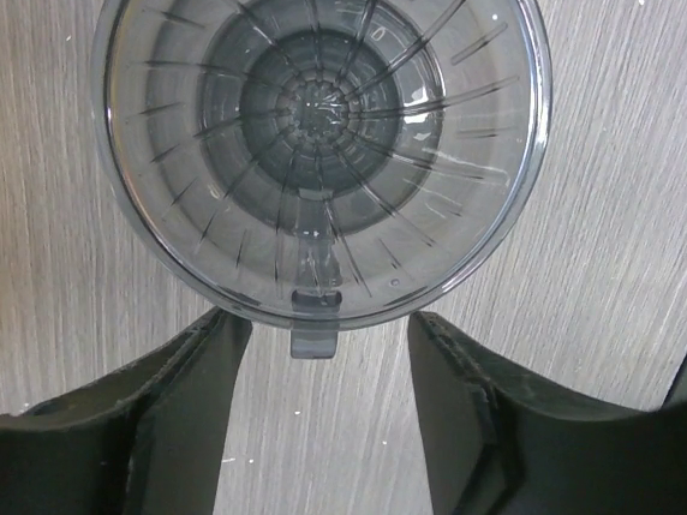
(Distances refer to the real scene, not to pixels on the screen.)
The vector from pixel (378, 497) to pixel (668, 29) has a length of 378mm.
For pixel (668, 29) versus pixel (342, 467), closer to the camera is pixel (668, 29).
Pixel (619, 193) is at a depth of 306mm.
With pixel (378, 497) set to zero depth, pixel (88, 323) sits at -77mm.
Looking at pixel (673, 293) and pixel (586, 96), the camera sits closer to pixel (586, 96).
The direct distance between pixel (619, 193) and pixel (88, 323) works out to 355mm.
